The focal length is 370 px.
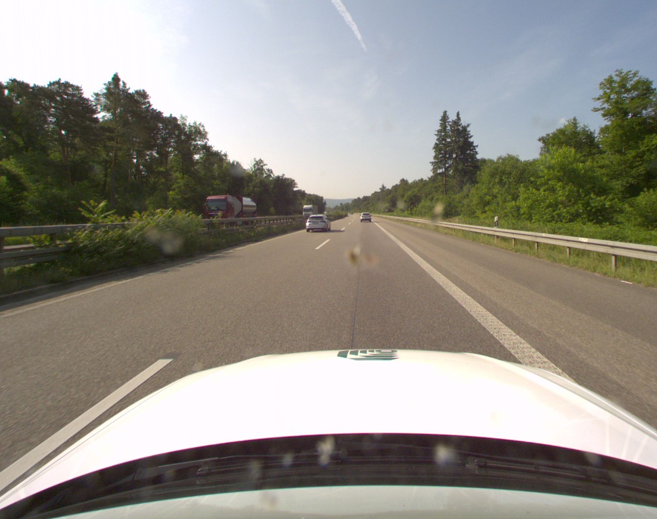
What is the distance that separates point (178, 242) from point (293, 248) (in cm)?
483

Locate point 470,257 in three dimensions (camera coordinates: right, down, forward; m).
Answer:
(4.88, -0.09, 12.13)

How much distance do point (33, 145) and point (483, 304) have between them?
71627mm

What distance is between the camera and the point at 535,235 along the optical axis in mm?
12188

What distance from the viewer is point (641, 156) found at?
1196 inches

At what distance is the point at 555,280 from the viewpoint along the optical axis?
7799 millimetres

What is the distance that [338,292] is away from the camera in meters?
7.34

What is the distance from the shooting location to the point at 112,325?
5.75 meters

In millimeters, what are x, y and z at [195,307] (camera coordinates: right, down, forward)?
(-2230, 762, 6664)

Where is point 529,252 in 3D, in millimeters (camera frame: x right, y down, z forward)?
(7081, -252, 12301)

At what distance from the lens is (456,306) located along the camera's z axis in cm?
604

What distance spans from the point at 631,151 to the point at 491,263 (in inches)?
1211

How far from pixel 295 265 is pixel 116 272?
474cm

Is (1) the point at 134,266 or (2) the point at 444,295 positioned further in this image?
(1) the point at 134,266

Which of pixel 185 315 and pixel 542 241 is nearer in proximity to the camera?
pixel 185 315

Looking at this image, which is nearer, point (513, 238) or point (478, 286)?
point (478, 286)

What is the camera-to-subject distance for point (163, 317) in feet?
19.9

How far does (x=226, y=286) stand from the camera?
830 cm

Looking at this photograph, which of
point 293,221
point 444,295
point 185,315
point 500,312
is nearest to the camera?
point 500,312

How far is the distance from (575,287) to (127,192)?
63470mm

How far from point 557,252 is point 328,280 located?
7819mm

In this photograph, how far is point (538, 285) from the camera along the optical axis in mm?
7244

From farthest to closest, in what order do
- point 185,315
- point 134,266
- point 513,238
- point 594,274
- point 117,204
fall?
1. point 117,204
2. point 513,238
3. point 134,266
4. point 594,274
5. point 185,315
